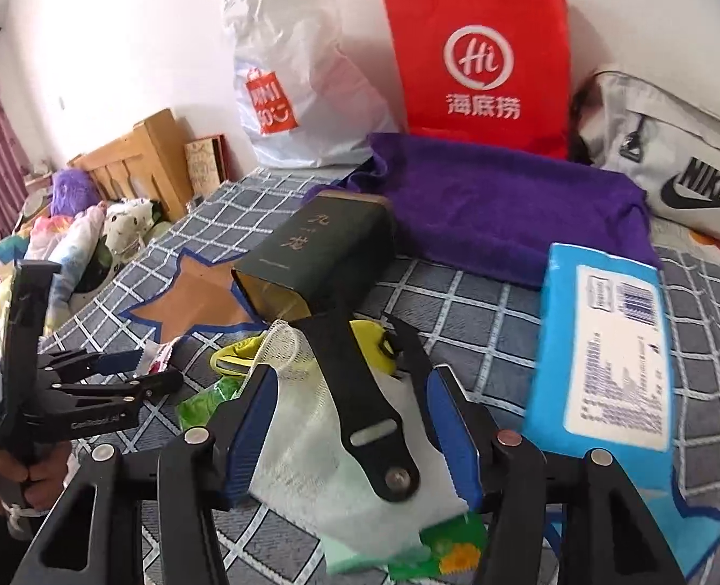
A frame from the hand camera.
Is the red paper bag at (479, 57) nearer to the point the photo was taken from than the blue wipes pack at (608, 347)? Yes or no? No.
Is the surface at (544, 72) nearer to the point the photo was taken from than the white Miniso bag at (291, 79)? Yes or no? Yes.
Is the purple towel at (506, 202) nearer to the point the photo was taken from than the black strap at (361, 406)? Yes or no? No.
